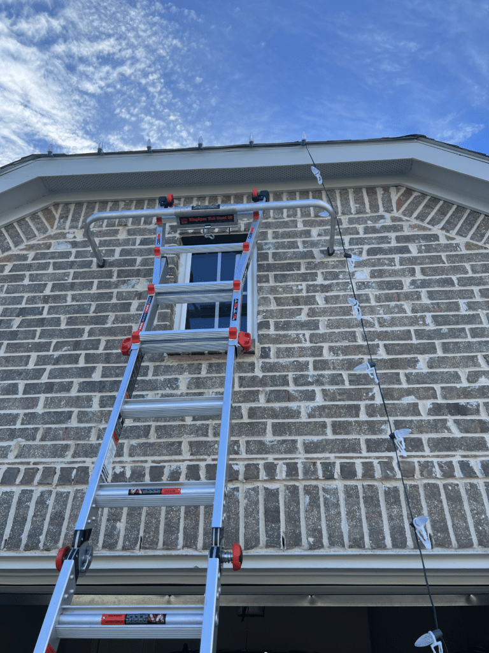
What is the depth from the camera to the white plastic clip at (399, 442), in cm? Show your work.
Edges: (404, 428), (404, 456)
Actual size parallel to the image plane ≈ 17.4 cm
Apparent size = 456 − 428 = 28 px
Focal length ≈ 500 px
Distance from the camera = focal length × actual size ÷ apparent size = 500 × 17.4 ÷ 28 = 310.7 cm
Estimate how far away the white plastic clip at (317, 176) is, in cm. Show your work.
Edges: (312, 165), (322, 184)
Actual size parallel to the image plane ≈ 16.6 cm
Apparent size = √((322 − 312)² + (184 − 165)²) = 21 px
Distance from the camera = focal length × actual size ÷ apparent size = 500 × 16.6 ÷ 21 = 395.2 cm
